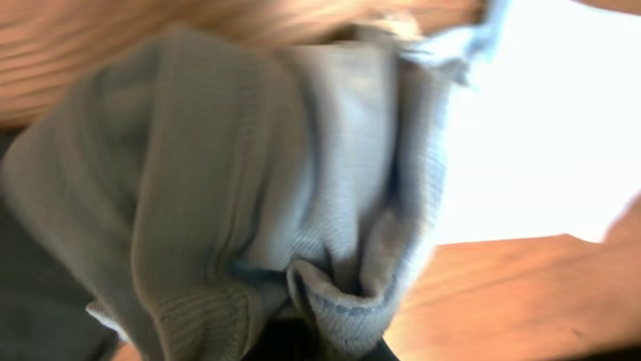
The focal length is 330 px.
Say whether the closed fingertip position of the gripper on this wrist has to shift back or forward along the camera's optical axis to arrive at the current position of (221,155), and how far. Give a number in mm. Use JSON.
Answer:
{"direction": "forward", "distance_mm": 73}

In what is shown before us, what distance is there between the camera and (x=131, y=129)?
0.624 feet

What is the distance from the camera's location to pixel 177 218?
157 mm

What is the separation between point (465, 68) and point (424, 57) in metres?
0.032

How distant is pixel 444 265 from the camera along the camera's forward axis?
12.41 inches

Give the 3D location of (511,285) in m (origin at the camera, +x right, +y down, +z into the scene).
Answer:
(0.201, 0.110, 0.342)

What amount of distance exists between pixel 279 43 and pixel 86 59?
11.8 cm

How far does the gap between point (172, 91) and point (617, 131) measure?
1.107 feet

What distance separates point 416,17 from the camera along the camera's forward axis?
20.8cm

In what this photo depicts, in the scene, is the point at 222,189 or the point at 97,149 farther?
the point at 97,149

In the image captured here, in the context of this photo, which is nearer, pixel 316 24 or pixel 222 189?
pixel 222 189

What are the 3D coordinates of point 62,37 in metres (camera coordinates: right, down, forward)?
(-0.152, -0.084, 0.189)

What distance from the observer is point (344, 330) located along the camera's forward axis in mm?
66

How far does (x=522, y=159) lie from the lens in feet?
0.870

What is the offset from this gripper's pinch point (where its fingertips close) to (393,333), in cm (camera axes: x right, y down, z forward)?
(7.9, 13.2, 25.9)

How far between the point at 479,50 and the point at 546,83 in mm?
63

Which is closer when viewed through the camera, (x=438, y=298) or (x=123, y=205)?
(x=123, y=205)

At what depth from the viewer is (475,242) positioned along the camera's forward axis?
1.006ft

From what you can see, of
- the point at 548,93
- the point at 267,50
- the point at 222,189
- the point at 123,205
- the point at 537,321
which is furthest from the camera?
the point at 537,321

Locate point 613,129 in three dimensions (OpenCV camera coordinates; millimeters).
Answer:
(239, -42, 263)

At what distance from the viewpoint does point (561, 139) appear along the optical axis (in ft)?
0.858

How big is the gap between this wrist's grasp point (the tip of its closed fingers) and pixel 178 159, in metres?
0.112

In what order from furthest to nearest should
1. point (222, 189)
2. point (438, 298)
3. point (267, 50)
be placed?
point (438, 298)
point (267, 50)
point (222, 189)

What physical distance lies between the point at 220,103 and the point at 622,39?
280 millimetres

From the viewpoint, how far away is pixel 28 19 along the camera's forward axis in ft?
0.600

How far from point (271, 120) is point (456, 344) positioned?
1.163 ft

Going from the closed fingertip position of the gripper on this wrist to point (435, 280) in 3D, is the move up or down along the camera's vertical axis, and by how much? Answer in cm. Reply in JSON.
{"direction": "down", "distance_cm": 6.5}
